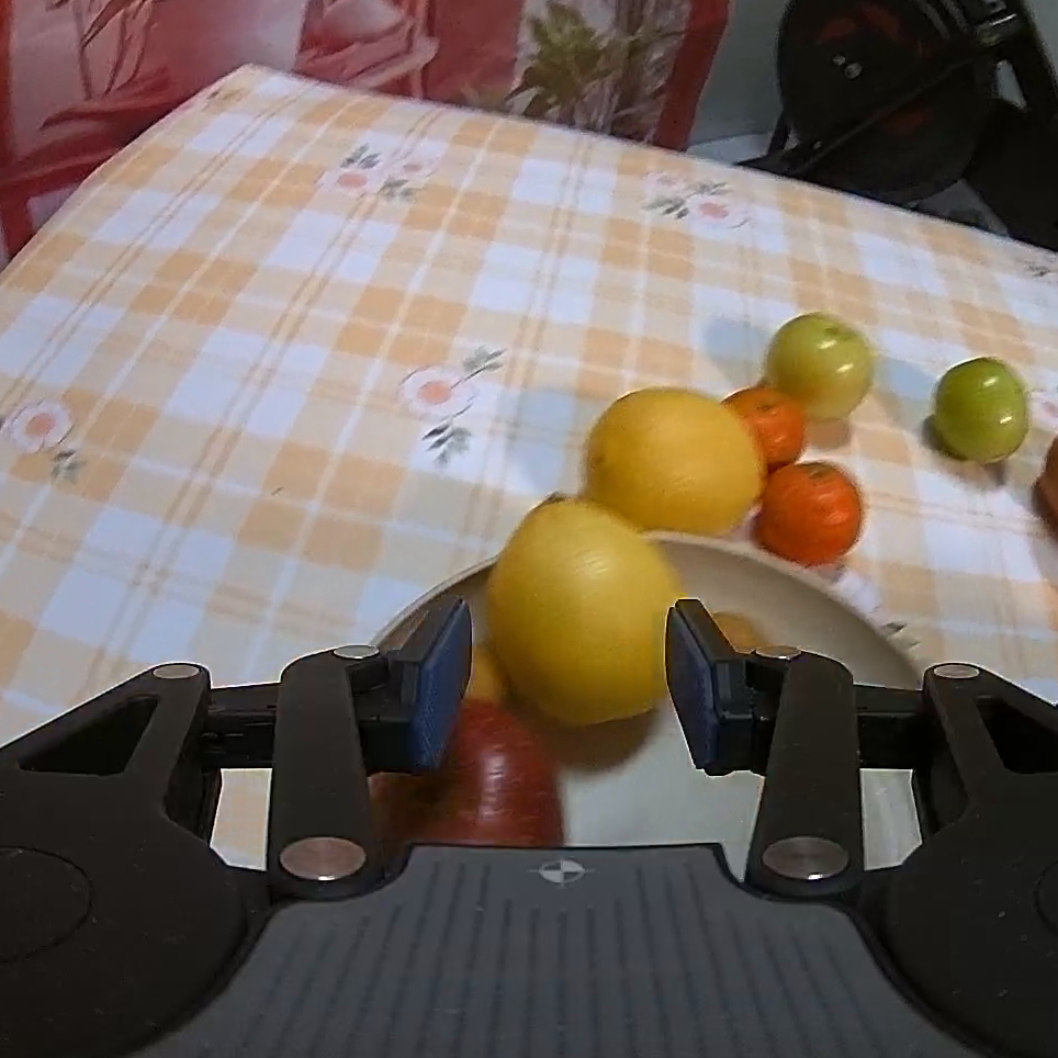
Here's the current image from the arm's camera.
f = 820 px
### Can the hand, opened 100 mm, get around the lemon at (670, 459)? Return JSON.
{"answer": true}

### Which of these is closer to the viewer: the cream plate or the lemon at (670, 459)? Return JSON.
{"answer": "cream plate"}

